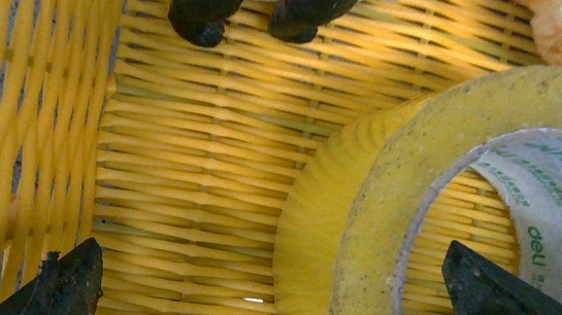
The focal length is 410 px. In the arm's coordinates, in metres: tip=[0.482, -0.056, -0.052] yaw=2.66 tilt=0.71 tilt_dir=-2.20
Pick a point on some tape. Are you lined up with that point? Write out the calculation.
Tape: at (361, 199)
Spot straight below the gripper: (247, 255)
Error right in the picture ≈ 0.015 m
Error up in the picture ≈ 0.012 m
Picture right, in the arm's axes = (cos(yaw), sin(yaw)) = (cos(2.66), sin(2.66)) = (-0.886, 0.463)
Picture up, in the arm's axes = (-sin(yaw), cos(yaw)) = (-0.463, -0.886)
Move = error right × picture right + error up × picture up = 0.015 × (-0.886, 0.463) + 0.012 × (-0.463, -0.886) = (-0.019, -0.004) m
Goal = tip + move = (0.482, -0.056) + (-0.019, -0.004) = (0.463, -0.060) m
Distance to move = √((-0.019)² + (-0.004)²) = 0.019 m
Lined up (within 0.02 m)? 0.019 < 0.02, so yes
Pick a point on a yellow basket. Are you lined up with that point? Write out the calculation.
Yellow basket: at (166, 148)
Spot straight below the gripper: (247, 255)
Error right in the picture ≈ -0.028 m
Error up in the picture ≈ 0.034 m
Picture right, in the arm's axes = (cos(yaw), sin(yaw)) = (cos(2.66), sin(2.66)) = (-0.886, 0.463)
Picture up, in the arm's axes = (-sin(yaw), cos(yaw)) = (-0.463, -0.886)
Move = error right × picture right + error up × picture up = -0.028 × (-0.886, 0.463) + 0.034 × (-0.463, -0.886) = (0.009, -0.043) m
Goal = tip + move = (0.482, -0.056) + (0.009, -0.043) = (0.491, -0.099) m
Distance to move = √(0.009² + (-0.043)²) = 0.044 m
Lined up (within 0.02 m)? 0.044 ≥ 0.02, so no
